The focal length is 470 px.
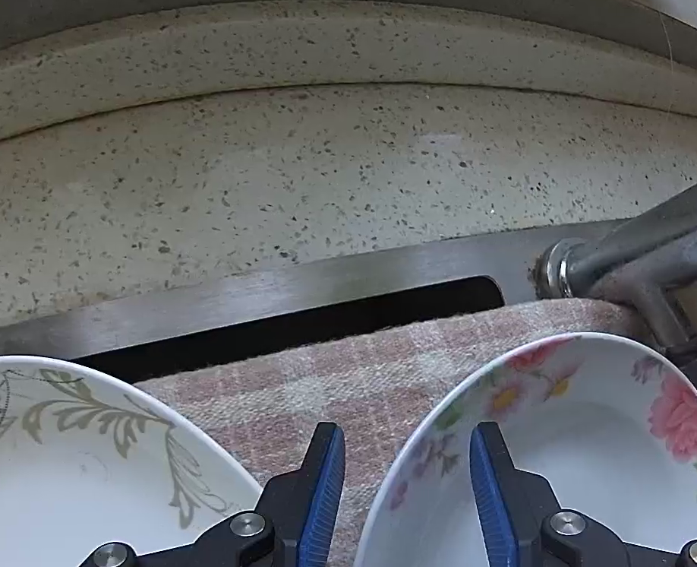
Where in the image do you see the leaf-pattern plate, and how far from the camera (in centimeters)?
[30, 493], 12.1 centimeters

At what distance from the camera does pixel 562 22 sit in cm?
21.6

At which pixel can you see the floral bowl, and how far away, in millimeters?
(577, 493), 159 millimeters

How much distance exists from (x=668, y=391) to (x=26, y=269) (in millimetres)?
276

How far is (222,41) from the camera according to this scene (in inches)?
7.07

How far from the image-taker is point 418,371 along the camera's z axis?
0.164 meters

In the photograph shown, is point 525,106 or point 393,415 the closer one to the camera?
point 393,415

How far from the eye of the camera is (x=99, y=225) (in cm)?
18.3

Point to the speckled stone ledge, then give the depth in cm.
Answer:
[264,166], 20.8 cm

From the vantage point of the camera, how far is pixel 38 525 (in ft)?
0.386

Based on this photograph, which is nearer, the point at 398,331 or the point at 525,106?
the point at 398,331

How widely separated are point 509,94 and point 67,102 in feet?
0.800

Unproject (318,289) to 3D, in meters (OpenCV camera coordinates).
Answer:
(-0.012, 0.003, 0.193)

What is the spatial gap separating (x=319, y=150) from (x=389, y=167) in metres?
0.035

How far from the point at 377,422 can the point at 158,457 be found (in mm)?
75

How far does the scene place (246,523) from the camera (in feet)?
0.249

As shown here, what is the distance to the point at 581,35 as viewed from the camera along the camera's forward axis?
22.5 cm

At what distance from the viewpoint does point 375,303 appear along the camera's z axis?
198mm

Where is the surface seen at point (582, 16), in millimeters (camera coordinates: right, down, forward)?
(127, -157, 211)

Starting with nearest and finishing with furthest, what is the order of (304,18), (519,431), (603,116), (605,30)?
1. (519,431)
2. (304,18)
3. (605,30)
4. (603,116)

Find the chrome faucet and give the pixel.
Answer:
[682, 250]
